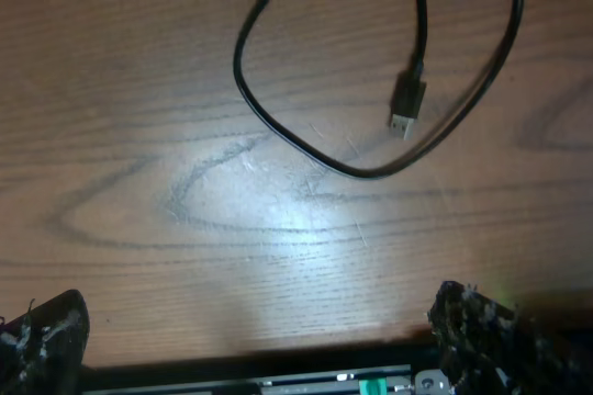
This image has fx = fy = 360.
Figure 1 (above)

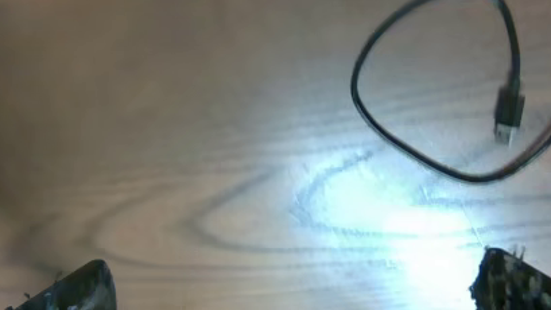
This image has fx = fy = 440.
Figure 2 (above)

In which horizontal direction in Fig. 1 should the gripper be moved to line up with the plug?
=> right
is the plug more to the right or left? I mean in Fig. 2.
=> right
